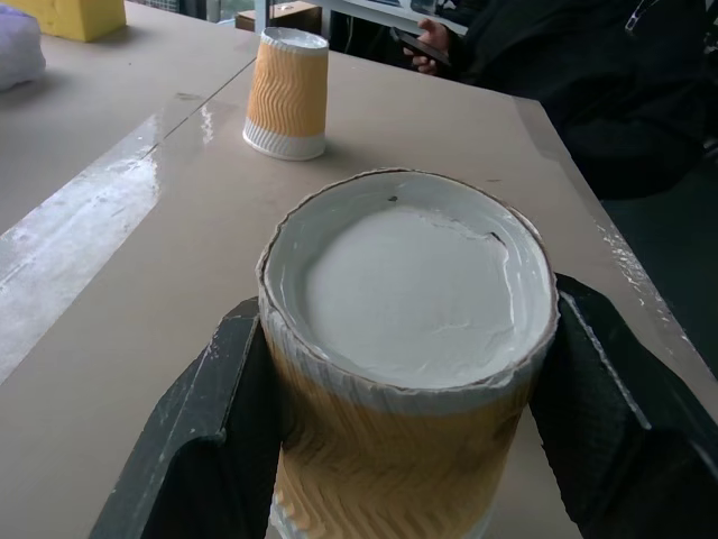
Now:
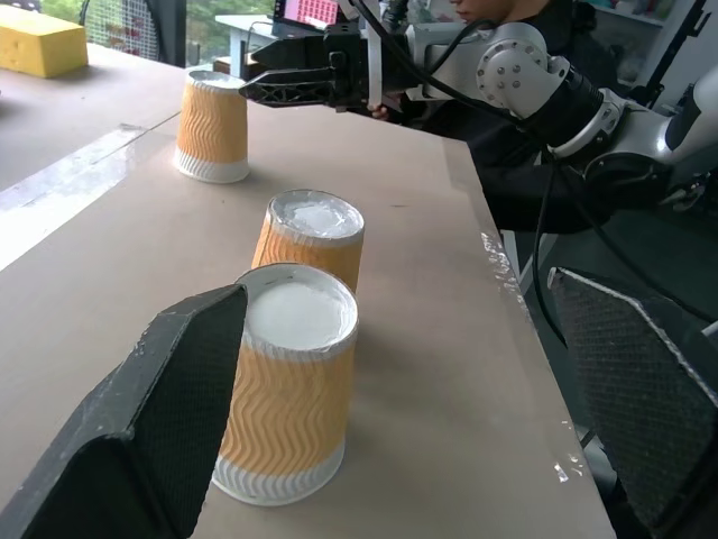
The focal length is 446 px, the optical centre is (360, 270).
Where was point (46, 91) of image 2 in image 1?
[89, 58]
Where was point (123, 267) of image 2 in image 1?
[223, 271]
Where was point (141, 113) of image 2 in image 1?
[195, 80]
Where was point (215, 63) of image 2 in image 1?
[238, 18]
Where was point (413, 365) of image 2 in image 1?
hidden
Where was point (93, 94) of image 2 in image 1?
[138, 59]
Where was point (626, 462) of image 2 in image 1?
on the gripper
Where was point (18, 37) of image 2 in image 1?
out of view
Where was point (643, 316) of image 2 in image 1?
on the gripper
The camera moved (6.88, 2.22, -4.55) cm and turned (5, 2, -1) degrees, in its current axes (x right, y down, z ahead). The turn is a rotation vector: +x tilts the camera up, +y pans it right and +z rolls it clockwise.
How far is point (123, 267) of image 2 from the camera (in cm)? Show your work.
Match in image 1: (223, 271)
Lens distortion: small
Without the rotation = (223, 271) rotated by (-5, -2, 1) degrees = (205, 308)
Shift in x = 205 − 123 = 82 px
Pixels from centre = 205 − 360 = -155 px
Depth = (focal length × move right − pixels from centre × move ahead) / shift = (446 × 6.88 − (-155) × (-4.55)) / 82 = (3068.48 − 705.25) / 82 = 2363.23 / 82 = 28.8 cm
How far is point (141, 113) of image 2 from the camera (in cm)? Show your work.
Match in image 1: (195, 80)
Lens distortion: small
Without the rotation = (195, 80) rotated by (-5, -2, 1) degrees = (186, 119)
Shift in x = 186 − 141 = 45 px
Pixels from centre = 186 − 360 = -174 px
Depth = (focal length × move right − pixels from centre × move ahead) / shift = (446 × 6.88 − (-174) × (-4.55)) / 45 = (3068.48 − 791.7) / 45 = 2276.78 / 45 = 50.6 cm
